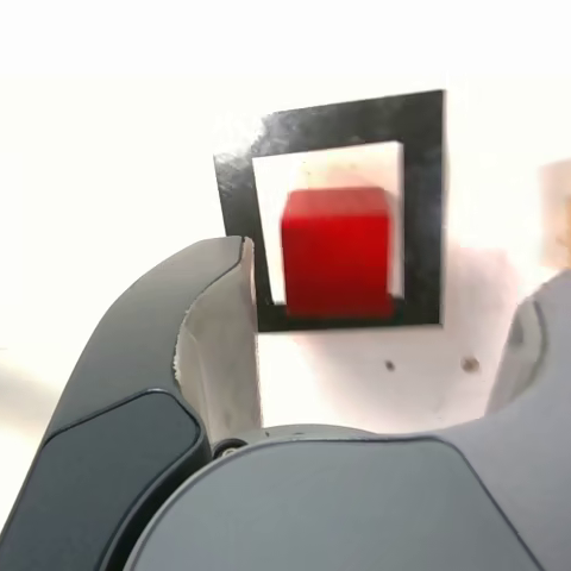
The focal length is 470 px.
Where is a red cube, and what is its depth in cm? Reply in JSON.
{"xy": [334, 228], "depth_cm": 17.0}
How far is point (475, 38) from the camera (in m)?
0.17
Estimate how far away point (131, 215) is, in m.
0.22
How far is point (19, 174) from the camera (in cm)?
22.4
